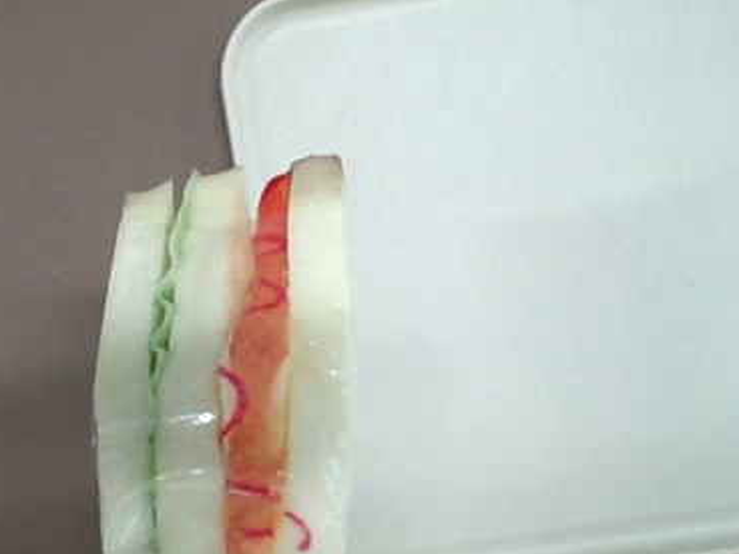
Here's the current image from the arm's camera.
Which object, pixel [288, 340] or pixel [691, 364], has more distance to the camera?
pixel [691, 364]

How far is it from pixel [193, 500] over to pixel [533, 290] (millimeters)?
249

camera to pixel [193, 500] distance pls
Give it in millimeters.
123

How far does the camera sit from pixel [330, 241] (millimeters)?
152

